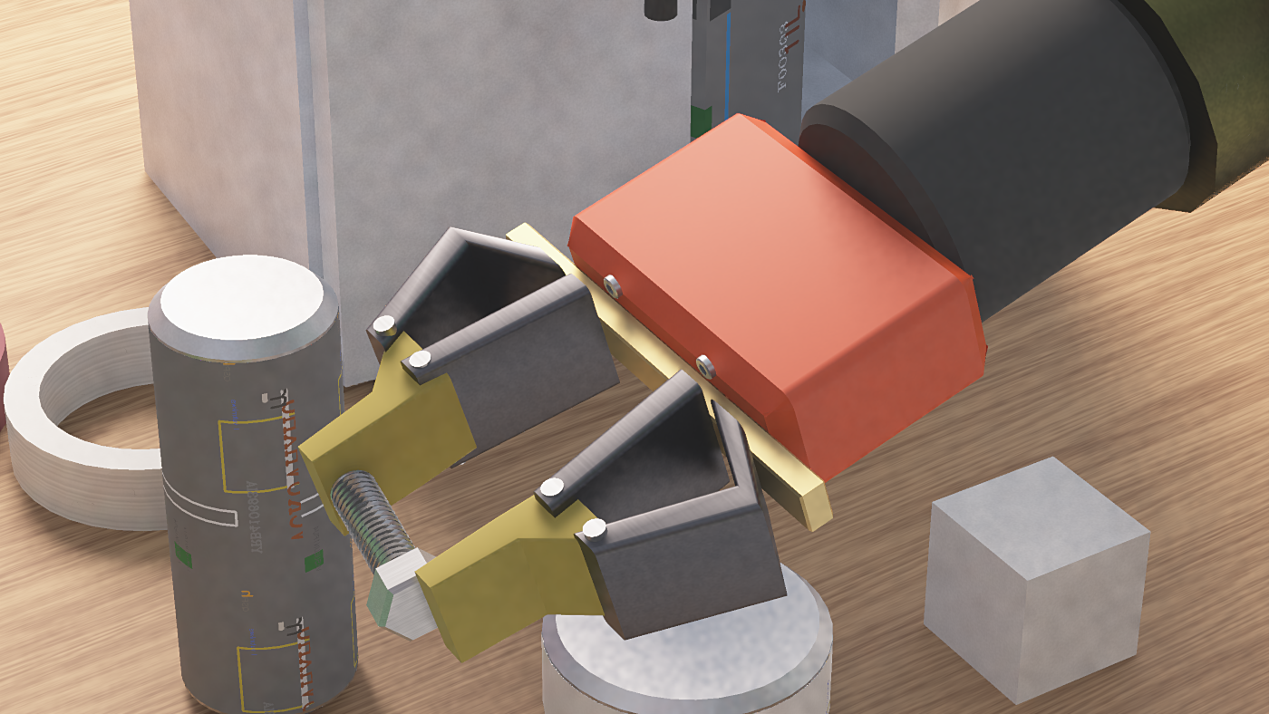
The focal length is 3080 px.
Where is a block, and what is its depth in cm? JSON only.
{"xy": [1035, 579], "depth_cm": 89.5}
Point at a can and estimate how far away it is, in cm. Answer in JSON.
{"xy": [252, 484], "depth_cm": 85.8}
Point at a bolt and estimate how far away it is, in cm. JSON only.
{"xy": [384, 555], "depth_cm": 60.2}
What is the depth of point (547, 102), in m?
1.039
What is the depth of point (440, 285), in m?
0.643
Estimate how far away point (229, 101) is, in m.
1.073
